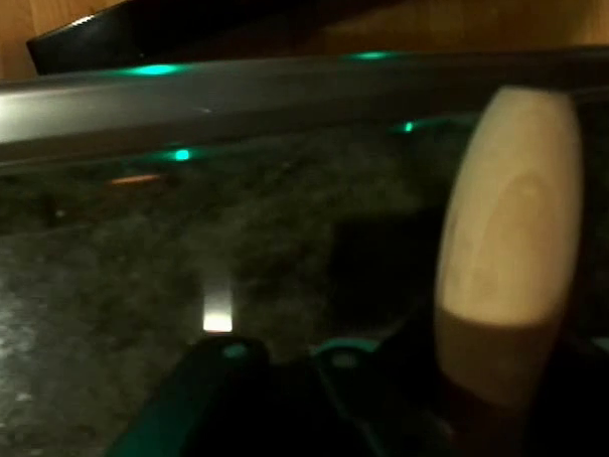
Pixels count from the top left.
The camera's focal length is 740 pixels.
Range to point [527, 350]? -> 5.1 in
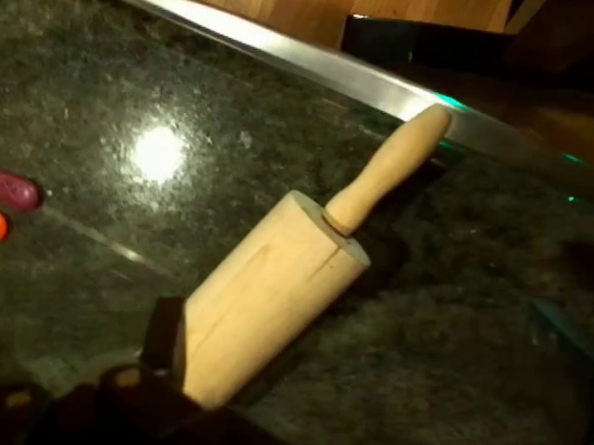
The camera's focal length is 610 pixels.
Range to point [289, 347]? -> 15.9 in
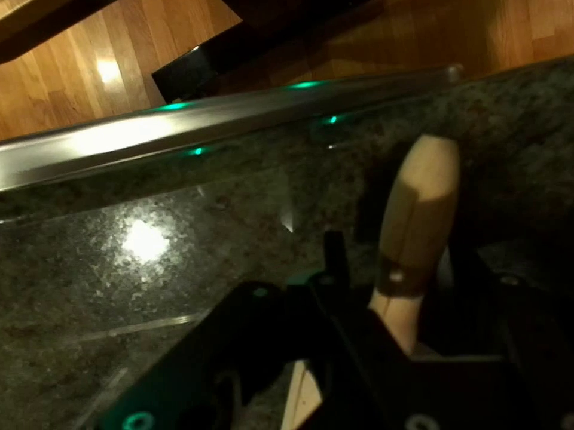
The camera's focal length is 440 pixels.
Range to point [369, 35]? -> 41.1 in
